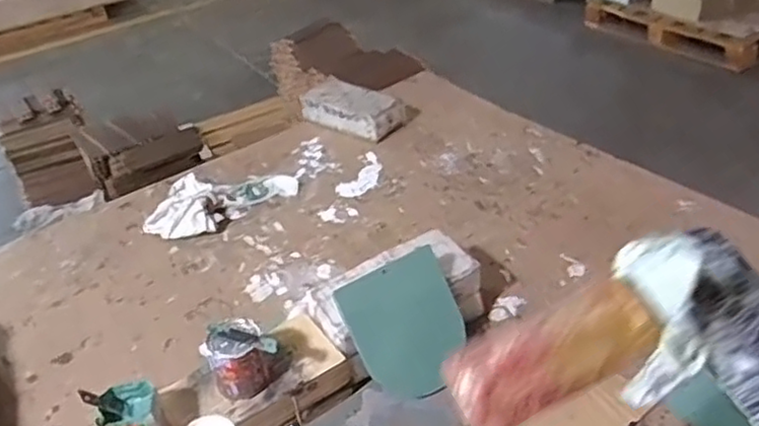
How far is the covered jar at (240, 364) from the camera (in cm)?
81.0
